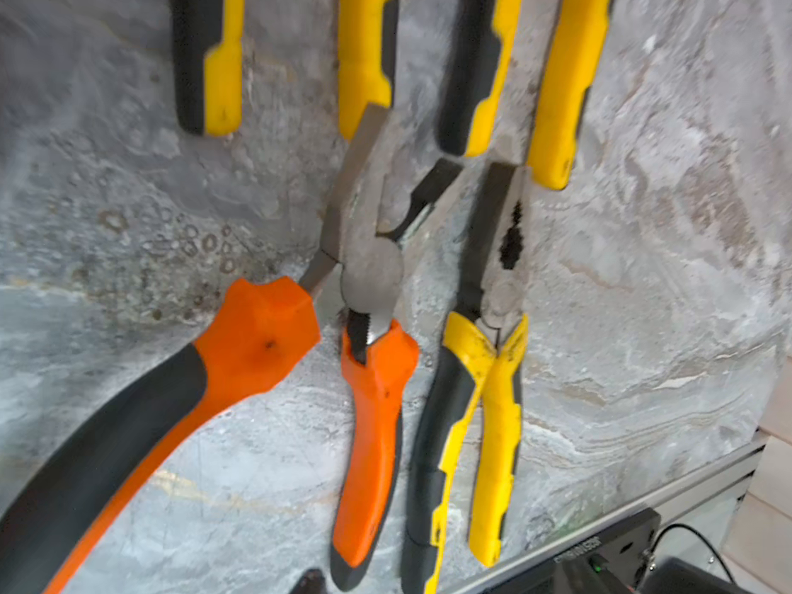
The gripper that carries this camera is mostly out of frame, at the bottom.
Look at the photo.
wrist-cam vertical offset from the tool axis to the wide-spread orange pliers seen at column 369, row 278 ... 1.5 inches up
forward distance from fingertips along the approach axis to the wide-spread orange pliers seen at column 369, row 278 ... 2.2 inches
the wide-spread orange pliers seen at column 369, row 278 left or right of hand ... left
